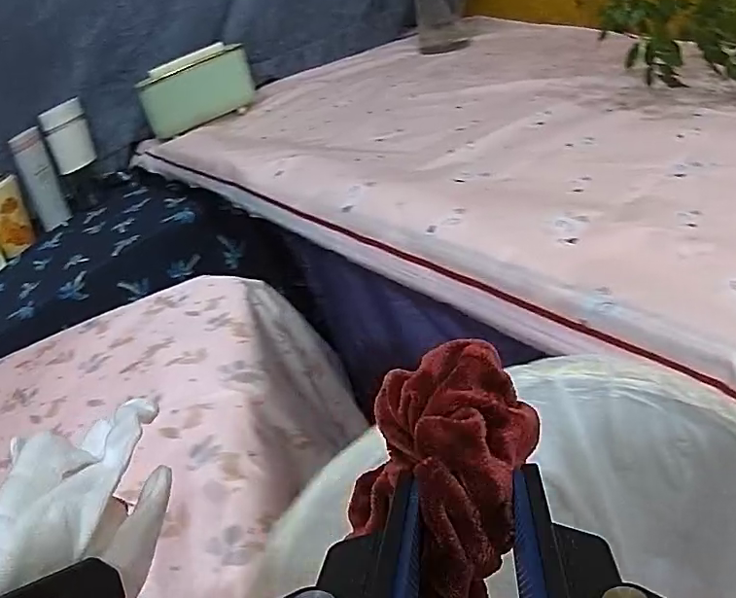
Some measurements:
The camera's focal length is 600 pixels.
Operator: what is distance of pixel (x=166, y=340) to the camera
Reply in plain English.
Robot: Pixel (x=166, y=340) lies at roughly 46.8cm from the camera.
Operator: depth from camera for pixel (x=354, y=106)
Reply in plain English.
Robot: The estimated depth of pixel (x=354, y=106) from the camera is 81.5cm.
Operator: Which lies at a shorter distance from the camera: pixel (x=163, y=592) or pixel (x=299, y=478)? Reply in plain English.
Robot: Looking at pixel (x=163, y=592) and pixel (x=299, y=478), what sits nearer the lens is pixel (x=163, y=592).
Operator: Estimate the distance from the camera to pixel (x=588, y=58). Reply in plain English.
Robot: Seen from the camera, pixel (x=588, y=58) lies at a depth of 78.7cm.
Operator: Estimate depth: pixel (x=640, y=361). Reply in plain English.
Robot: Pixel (x=640, y=361) lies at roughly 28.0cm from the camera.
Operator: What is the depth value of pixel (x=438, y=378)? Reply in plain English.
Robot: The distance from the camera to pixel (x=438, y=378) is 13.1cm.
